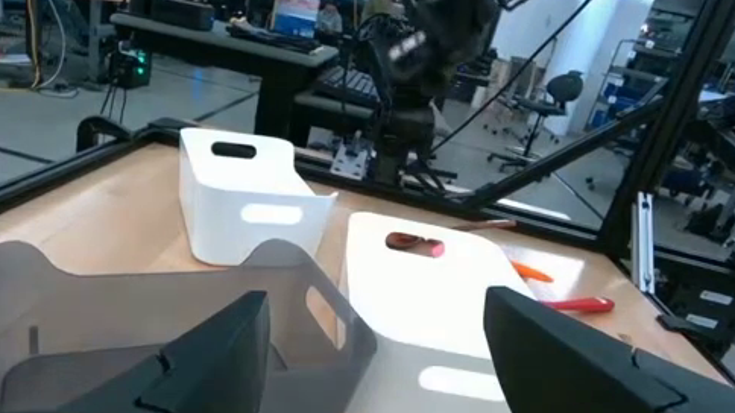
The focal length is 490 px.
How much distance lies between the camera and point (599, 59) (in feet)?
15.152

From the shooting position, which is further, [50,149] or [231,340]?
[50,149]

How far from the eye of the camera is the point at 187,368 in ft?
0.220

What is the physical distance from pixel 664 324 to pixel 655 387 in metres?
0.610

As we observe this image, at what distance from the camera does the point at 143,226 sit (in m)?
0.486

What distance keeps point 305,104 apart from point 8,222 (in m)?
0.724

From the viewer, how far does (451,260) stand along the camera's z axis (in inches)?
17.35

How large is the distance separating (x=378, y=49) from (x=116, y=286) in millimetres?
397

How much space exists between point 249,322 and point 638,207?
2.529ft

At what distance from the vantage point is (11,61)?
3850mm

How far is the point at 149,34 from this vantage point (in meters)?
1.065

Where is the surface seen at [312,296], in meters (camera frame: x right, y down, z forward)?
(-0.039, 0.062, 0.336)

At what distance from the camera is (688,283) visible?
2.546 feet

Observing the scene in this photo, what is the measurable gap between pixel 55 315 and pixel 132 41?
3.165 feet

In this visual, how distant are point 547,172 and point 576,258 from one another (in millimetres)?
131

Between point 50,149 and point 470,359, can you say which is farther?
point 50,149

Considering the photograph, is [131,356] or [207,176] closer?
[131,356]

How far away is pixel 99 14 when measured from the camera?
416.2 cm

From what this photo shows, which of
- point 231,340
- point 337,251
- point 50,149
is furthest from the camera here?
point 50,149

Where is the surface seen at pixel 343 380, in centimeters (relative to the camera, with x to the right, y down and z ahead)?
(-1.2, 8.9, 24.9)

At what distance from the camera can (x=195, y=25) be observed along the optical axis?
1084mm

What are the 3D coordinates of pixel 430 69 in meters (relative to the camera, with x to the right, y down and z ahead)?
(0.072, -0.159, 0.583)

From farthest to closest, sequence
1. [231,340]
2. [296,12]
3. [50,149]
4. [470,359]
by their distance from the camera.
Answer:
[50,149]
[296,12]
[470,359]
[231,340]
